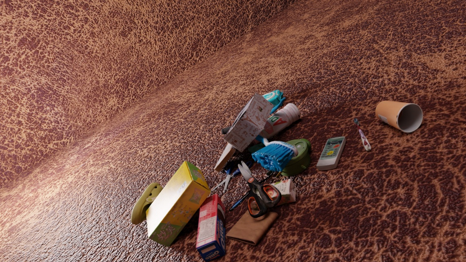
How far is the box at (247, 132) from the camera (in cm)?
127.3
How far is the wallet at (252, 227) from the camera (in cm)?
95.2
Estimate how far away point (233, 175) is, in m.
1.225
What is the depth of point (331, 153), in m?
1.052
